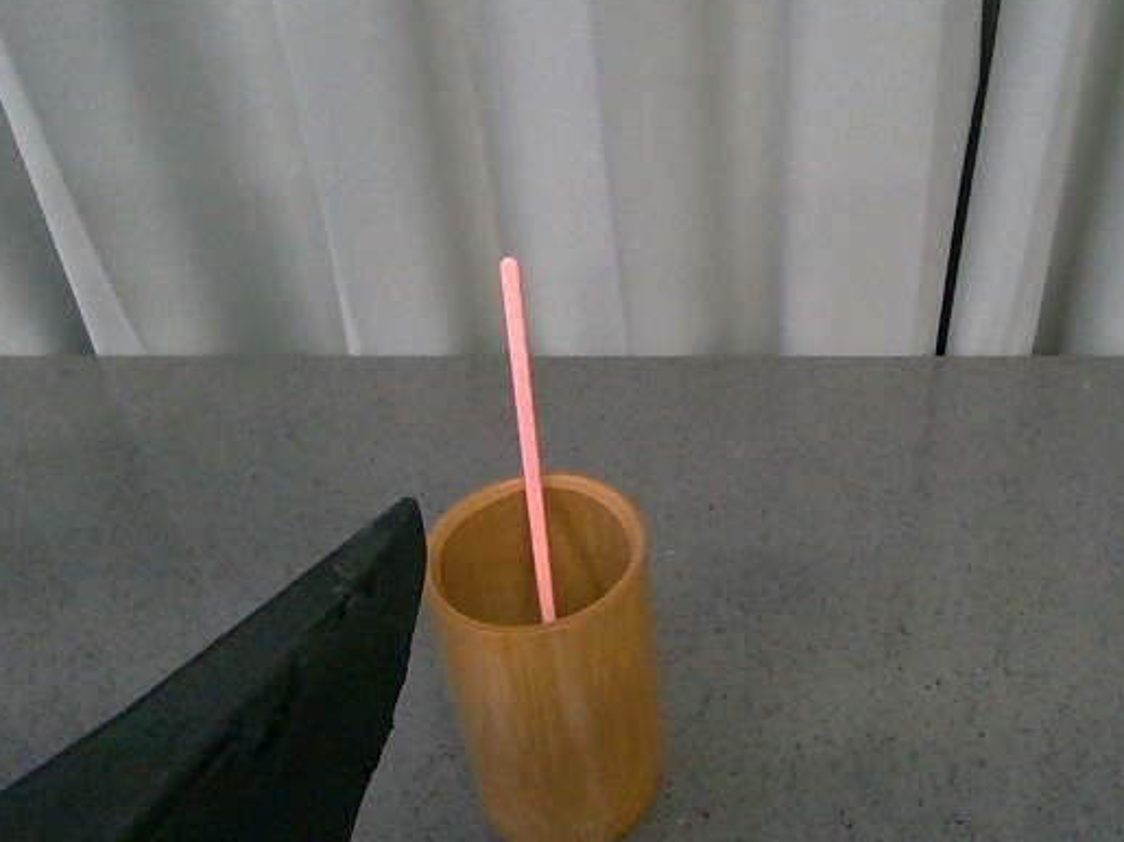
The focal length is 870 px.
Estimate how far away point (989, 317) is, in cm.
63.8
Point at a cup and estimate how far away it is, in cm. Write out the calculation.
Position in the image: (553, 699)
Edges: (447, 667), (654, 651)
Size in pixels = √((654 − 447)² + (667 − 651)²) = 208 px
Actual size ≈ 7.2 cm
Depth = focal length × actual size ÷ size in pixels = 870 × 7.2 ÷ 208 = 30.1 cm
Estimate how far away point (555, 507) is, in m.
0.339
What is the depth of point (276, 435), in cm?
58.0
